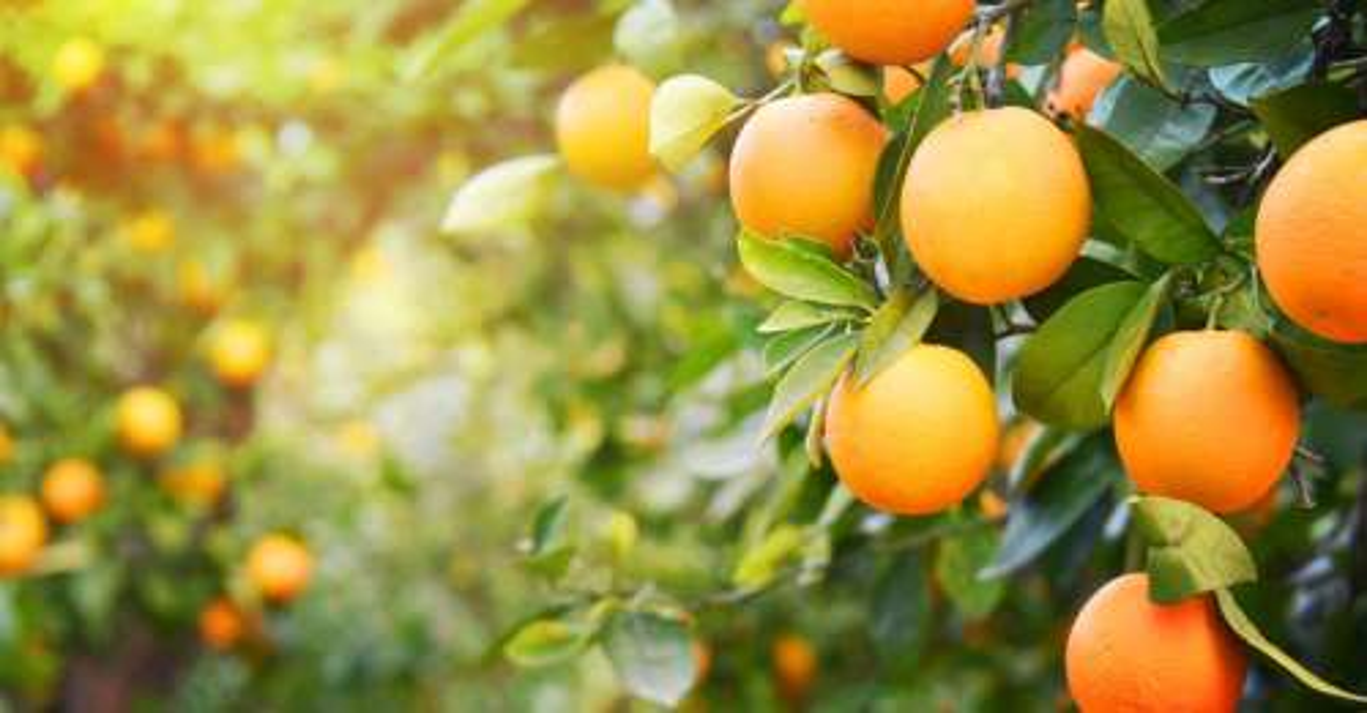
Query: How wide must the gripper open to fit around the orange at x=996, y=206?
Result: roughly 7.5 cm
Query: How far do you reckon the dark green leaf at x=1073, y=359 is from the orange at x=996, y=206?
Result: roughly 9.8 cm
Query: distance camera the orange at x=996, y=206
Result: roughly 93.9 cm
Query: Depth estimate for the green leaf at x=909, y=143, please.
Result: roughly 97.9 cm
